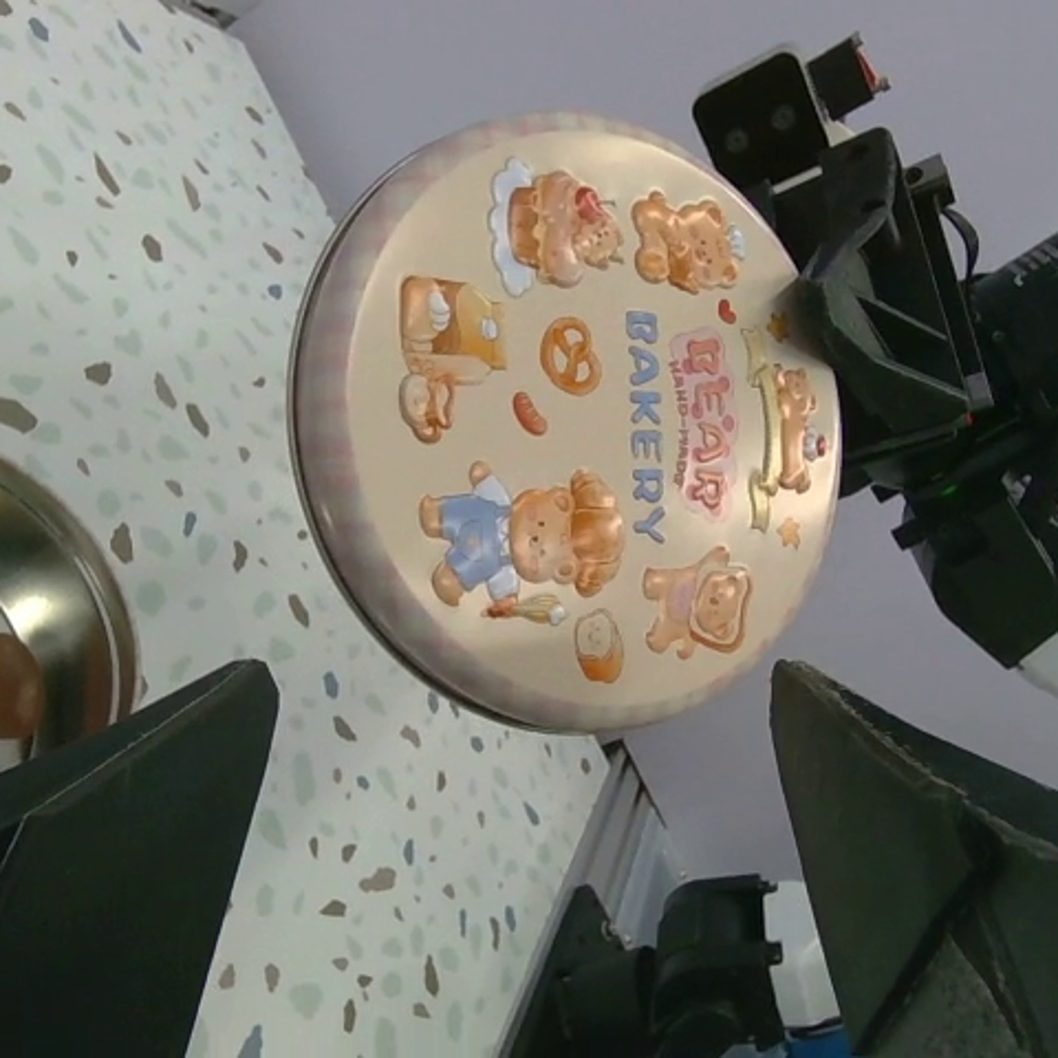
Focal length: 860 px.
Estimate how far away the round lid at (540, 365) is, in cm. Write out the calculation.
Physical span ≈ 12.6 cm
Opposite edges: (458, 136), (667, 717)
Span in the image = √((667 − 458)² + (717 − 136)²) = 617 px
Depth = focal length × physical span ÷ span in the image = 860 × 12.6 ÷ 617 = 17.6 cm
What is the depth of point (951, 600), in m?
0.36
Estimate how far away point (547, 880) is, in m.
0.61
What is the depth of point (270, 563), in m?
0.48
